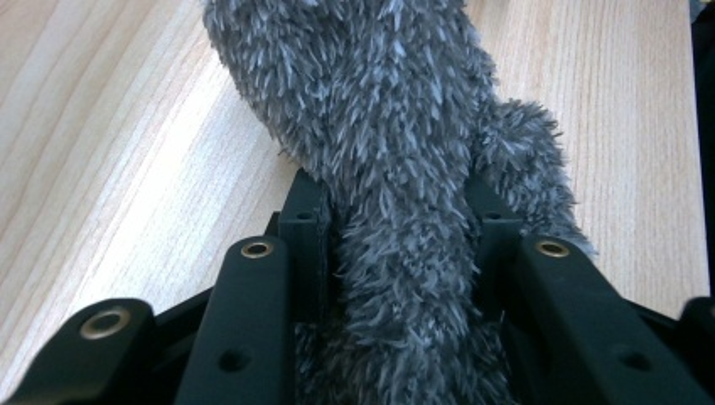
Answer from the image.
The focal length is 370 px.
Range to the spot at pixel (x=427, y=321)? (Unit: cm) About 7.0 cm
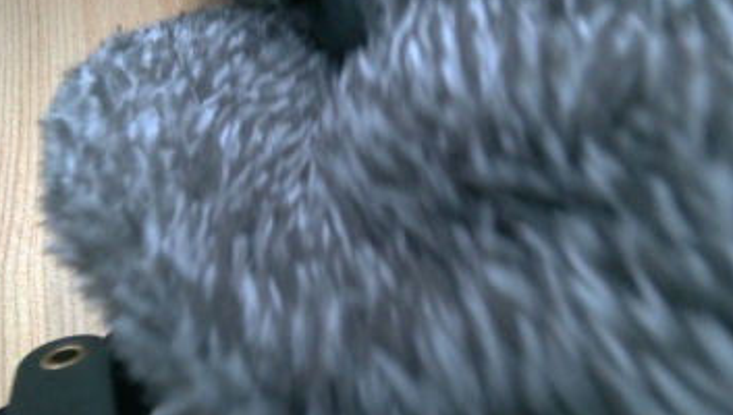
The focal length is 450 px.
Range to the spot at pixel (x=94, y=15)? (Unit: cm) About 15.4 cm
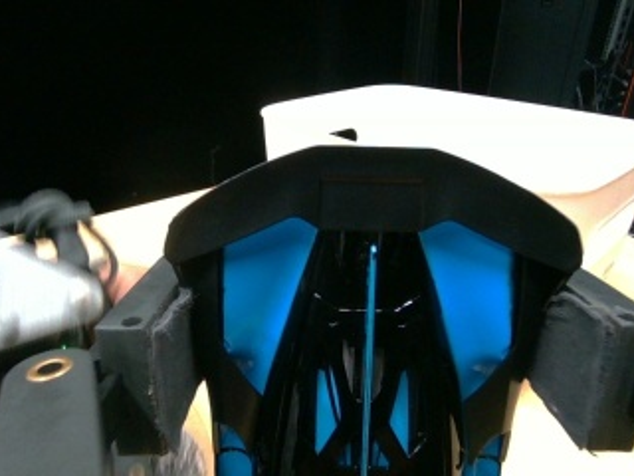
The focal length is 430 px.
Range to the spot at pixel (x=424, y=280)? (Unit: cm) About 7.4 cm
